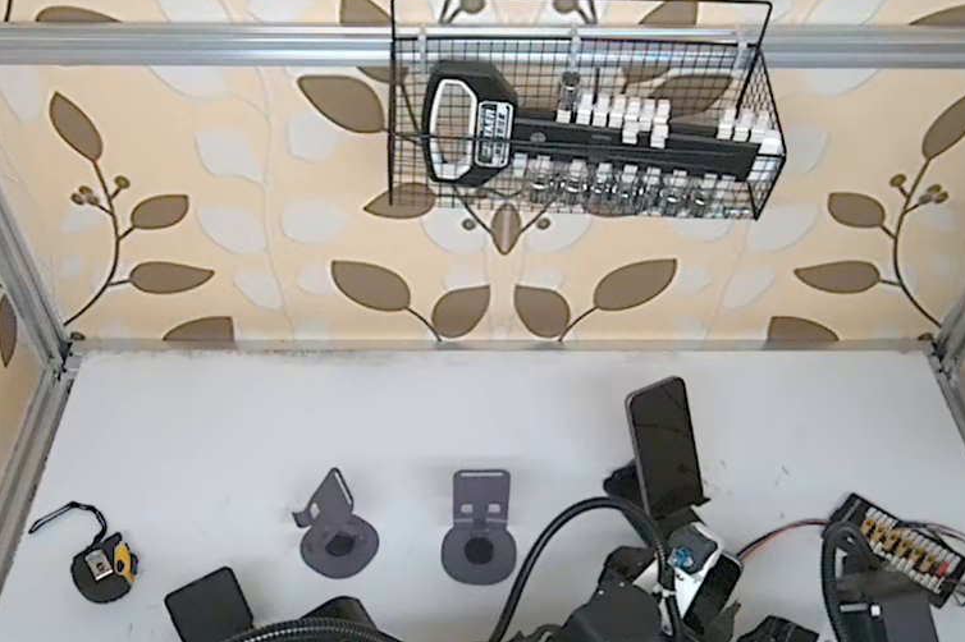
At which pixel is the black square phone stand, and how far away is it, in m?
(210, 610), 0.881 m
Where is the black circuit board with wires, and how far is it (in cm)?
(943, 554), 101.2 cm
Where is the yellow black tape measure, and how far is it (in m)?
(114, 564), 0.988 m
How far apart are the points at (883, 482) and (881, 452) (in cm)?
6.8
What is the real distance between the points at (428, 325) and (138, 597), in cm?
50.5
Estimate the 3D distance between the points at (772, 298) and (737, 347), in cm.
8.2
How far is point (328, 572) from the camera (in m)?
1.021
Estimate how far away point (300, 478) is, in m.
0.984
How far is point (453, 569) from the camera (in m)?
1.016
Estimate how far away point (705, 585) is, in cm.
78.8
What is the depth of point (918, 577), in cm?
99.6
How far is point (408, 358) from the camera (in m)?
1.231
